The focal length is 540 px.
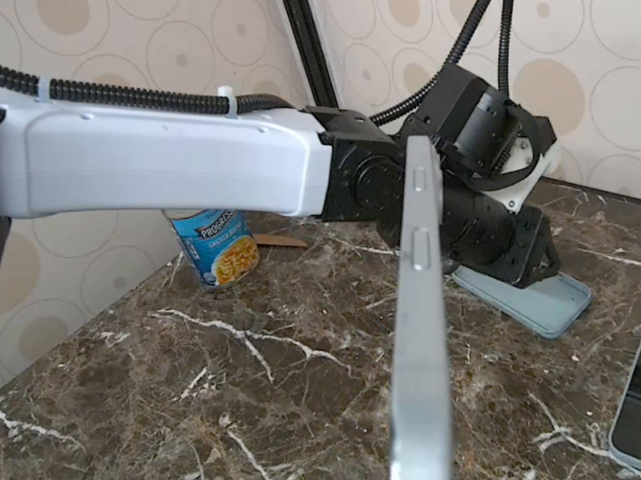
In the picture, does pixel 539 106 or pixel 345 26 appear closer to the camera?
pixel 539 106

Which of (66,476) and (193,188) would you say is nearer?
(193,188)

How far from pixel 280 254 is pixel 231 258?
0.231 feet

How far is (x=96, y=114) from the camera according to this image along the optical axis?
300 mm

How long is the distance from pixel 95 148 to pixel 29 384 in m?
0.52

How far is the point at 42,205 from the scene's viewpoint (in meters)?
0.30

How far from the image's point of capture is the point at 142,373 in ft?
2.20

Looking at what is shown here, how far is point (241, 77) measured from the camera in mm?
905

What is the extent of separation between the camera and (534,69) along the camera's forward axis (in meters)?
0.66

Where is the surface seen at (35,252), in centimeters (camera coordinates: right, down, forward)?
(-35.5, 1.2, 78.0)

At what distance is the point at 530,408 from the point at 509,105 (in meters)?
0.26

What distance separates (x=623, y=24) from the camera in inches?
21.64

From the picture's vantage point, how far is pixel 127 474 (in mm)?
570

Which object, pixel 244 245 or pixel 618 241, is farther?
pixel 244 245

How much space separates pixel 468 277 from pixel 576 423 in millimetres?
203

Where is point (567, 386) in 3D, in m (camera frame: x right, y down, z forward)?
(0.227, 0.126, 0.468)

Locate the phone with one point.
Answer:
(421, 361)

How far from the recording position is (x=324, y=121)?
37.4 centimetres
